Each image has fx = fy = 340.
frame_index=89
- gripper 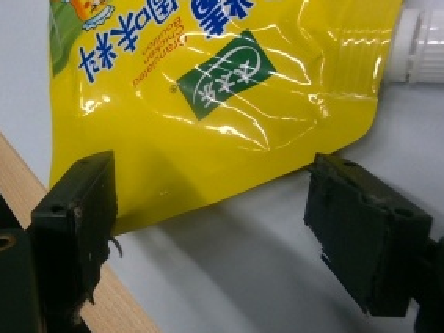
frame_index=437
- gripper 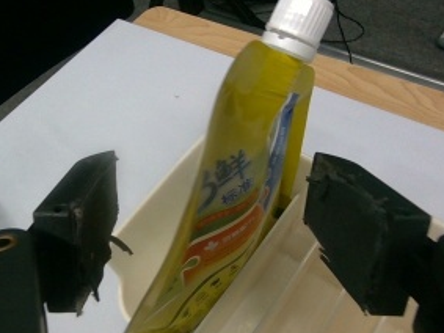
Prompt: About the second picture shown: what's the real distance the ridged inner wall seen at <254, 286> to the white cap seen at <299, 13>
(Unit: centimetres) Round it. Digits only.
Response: 20

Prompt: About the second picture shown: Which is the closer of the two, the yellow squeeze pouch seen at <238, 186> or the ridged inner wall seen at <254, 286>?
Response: yellow squeeze pouch

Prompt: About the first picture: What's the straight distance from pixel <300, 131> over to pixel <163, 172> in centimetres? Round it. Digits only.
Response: 5

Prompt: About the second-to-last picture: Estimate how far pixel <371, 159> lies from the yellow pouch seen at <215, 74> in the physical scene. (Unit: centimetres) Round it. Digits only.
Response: 6

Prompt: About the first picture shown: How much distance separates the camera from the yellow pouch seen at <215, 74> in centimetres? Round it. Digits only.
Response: 13

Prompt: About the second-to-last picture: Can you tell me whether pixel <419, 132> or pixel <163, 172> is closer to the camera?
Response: pixel <419, 132>

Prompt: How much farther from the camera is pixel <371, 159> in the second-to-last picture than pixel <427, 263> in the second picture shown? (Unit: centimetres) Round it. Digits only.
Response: 5

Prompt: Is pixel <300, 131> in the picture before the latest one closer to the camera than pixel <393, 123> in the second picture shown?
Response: Yes.

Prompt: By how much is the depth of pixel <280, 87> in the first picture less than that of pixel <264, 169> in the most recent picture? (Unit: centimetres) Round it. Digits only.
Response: 3

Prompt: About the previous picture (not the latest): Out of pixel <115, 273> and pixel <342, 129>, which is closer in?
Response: pixel <342, 129>

